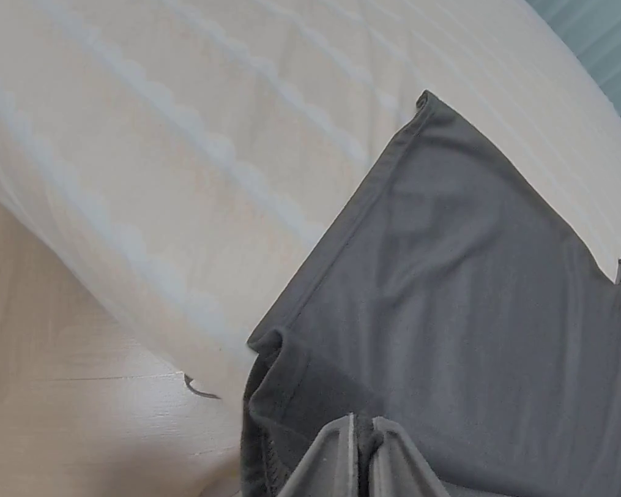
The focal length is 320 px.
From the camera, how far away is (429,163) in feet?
0.833

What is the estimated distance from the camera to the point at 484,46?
1.349ft

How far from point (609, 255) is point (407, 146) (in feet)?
1.277

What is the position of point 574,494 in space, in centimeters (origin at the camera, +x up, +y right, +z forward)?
(-23.1, 23.5, 17.8)

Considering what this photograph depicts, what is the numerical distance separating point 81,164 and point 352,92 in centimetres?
20.6

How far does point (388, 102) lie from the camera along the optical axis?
0.266 meters

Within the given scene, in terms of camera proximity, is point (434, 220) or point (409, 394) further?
point (434, 220)

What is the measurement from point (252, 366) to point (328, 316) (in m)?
0.050

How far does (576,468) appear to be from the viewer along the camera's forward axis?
0.617ft

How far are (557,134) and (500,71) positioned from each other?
139 mm

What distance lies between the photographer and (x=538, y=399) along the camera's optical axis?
19.9 centimetres

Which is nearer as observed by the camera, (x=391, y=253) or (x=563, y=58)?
(x=391, y=253)

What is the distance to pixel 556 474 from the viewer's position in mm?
180

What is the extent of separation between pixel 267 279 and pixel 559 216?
34.1cm

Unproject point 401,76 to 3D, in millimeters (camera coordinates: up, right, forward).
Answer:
(173, 85, 287)

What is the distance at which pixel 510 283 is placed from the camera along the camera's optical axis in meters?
0.239

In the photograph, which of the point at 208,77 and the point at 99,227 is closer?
the point at 99,227

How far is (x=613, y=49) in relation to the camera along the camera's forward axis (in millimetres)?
863

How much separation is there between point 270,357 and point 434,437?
113 millimetres

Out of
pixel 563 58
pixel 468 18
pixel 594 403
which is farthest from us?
pixel 563 58

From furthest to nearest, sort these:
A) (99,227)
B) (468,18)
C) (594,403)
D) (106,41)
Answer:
(468,18) → (594,403) → (106,41) → (99,227)

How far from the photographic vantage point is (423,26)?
0.352 m

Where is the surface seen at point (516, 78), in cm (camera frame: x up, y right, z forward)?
(28.6, 32.5, 41.4)
